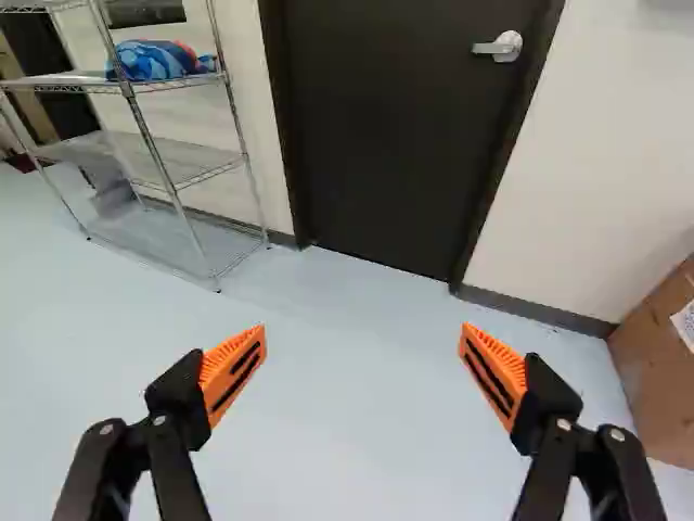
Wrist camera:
which one closer to camera, the spot at pixel 490,380 or the spot at pixel 396,303? Use a full sentence. -> Of the spot at pixel 396,303 and the spot at pixel 490,380, the one nearer the lens is the spot at pixel 490,380.
Which object lies further away from the lens, the spot at pixel 311,228 or the spot at pixel 292,78? Use a full sentence. -> Between the spot at pixel 311,228 and the spot at pixel 292,78, the one lying at greater depth is the spot at pixel 311,228.
Which object has the greater depth, the spot at pixel 459,494 or the spot at pixel 198,294? Use a full sentence. -> When the spot at pixel 459,494 and the spot at pixel 198,294 are compared by camera distance, the farther is the spot at pixel 198,294.
